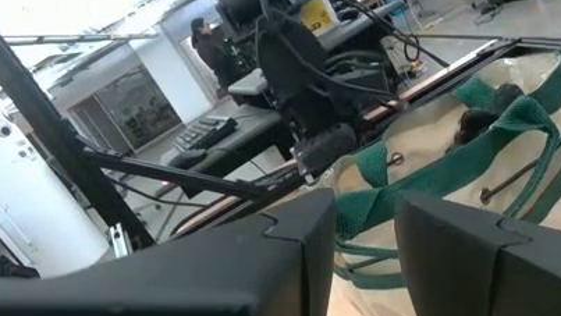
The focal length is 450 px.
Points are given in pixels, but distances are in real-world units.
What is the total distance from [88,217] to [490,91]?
4.62 metres

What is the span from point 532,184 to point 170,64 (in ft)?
16.31

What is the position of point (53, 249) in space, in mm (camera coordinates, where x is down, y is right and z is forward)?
(799, -1980, 4221)

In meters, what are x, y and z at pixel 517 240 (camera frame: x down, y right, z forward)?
(0.012, 0.034, 0.063)

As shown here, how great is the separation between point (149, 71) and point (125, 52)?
300 millimetres

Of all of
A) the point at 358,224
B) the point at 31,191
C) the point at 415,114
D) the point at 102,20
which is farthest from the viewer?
the point at 102,20

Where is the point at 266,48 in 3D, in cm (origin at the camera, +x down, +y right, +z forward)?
(-10.4, -1.2, 42.3)

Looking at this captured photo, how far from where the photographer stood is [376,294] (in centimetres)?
24.4

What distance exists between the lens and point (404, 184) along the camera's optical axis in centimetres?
23.6

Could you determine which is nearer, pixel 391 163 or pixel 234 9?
pixel 391 163

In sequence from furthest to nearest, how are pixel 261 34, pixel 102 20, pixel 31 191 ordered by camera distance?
pixel 102 20, pixel 31 191, pixel 261 34

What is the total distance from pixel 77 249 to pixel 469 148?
461.8 centimetres

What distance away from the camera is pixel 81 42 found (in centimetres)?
467.1

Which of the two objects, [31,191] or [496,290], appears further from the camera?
[31,191]

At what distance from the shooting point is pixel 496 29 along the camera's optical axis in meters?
3.83

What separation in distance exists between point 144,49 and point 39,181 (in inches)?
63.96

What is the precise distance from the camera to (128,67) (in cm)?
483.6

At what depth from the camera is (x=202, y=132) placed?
4.177 feet

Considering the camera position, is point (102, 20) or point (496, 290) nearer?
point (496, 290)

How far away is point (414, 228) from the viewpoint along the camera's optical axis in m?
0.09

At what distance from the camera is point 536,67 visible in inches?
11.12

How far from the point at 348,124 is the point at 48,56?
487.4 cm

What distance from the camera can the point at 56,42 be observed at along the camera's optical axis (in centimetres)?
461.7
